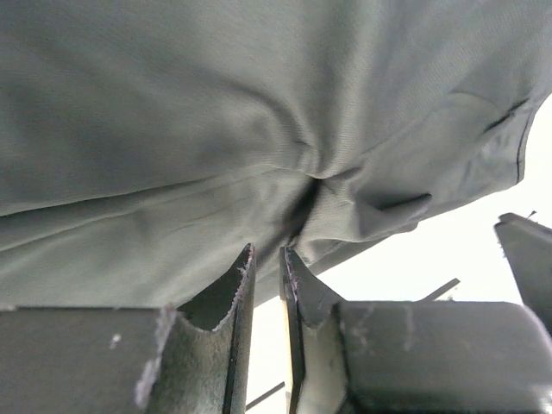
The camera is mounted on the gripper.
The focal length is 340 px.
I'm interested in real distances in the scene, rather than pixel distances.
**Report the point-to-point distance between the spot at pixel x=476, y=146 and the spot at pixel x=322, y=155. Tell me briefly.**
Around 15.6cm, point to point.

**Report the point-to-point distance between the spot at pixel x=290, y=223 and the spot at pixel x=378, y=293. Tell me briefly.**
Around 20.8cm, point to point.

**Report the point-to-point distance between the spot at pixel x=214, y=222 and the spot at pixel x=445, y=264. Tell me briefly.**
Around 36.0cm, point to point.

